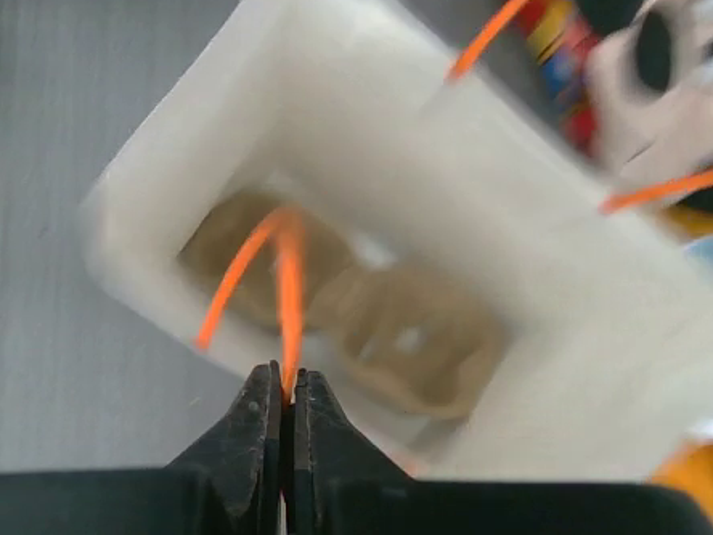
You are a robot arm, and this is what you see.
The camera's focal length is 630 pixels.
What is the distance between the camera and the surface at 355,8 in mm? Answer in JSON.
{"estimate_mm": 263}
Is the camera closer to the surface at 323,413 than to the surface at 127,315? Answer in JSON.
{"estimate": true}
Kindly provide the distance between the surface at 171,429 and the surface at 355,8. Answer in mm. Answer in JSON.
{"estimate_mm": 304}
